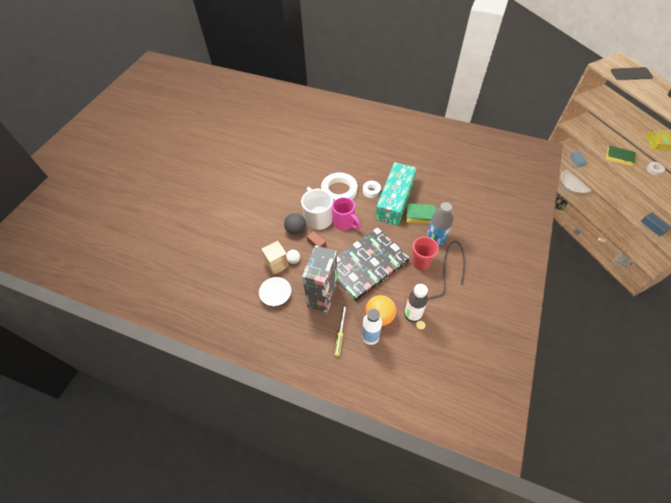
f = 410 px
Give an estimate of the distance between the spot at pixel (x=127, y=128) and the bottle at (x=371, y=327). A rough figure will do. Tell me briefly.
About 1.2m apart.
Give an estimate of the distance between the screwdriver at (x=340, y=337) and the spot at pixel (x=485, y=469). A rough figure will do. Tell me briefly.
About 0.6m apart.
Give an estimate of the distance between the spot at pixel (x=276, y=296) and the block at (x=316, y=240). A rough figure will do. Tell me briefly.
About 0.2m apart.
